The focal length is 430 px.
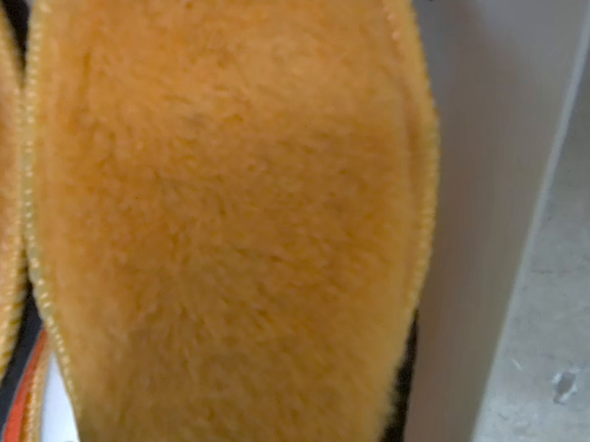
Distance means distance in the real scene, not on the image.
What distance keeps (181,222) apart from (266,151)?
1.9 cm

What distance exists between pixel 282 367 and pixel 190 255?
0.024 meters

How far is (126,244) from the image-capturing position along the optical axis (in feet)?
0.238

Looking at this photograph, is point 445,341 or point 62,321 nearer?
point 62,321

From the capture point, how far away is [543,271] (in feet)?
0.443

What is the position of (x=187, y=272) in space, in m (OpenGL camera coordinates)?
(-0.019, -0.008, -0.073)

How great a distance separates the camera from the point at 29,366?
99 mm

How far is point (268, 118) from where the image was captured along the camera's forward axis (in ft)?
0.241

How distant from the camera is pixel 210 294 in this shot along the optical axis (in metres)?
0.074

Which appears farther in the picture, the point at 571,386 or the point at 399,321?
the point at 571,386

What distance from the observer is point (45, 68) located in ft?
0.224

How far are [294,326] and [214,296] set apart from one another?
15 millimetres

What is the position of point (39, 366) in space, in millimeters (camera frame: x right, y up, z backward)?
(-73, -39, -111)

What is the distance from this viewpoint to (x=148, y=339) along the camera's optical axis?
7.3 cm

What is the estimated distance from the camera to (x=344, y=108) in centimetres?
7.5

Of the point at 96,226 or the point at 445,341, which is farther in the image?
the point at 445,341

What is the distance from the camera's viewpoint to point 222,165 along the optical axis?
0.073 meters

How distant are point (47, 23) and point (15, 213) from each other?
4.1 centimetres

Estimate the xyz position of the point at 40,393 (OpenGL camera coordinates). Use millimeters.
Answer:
(-78, -50, -119)

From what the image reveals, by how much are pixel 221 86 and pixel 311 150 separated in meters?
0.018

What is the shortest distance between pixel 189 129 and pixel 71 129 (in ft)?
0.069
